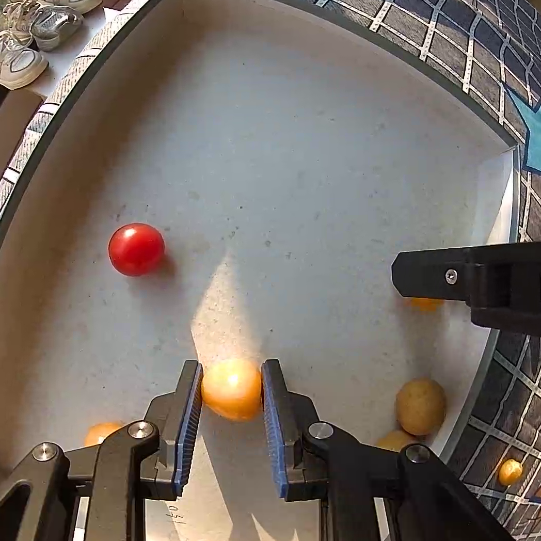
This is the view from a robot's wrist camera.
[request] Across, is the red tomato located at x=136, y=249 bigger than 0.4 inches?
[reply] yes
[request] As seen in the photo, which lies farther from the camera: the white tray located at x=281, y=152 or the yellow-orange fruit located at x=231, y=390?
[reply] the white tray
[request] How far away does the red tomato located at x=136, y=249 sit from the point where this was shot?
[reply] 11.2 centimeters
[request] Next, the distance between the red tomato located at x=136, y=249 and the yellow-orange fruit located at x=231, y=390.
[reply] 6.1 centimeters
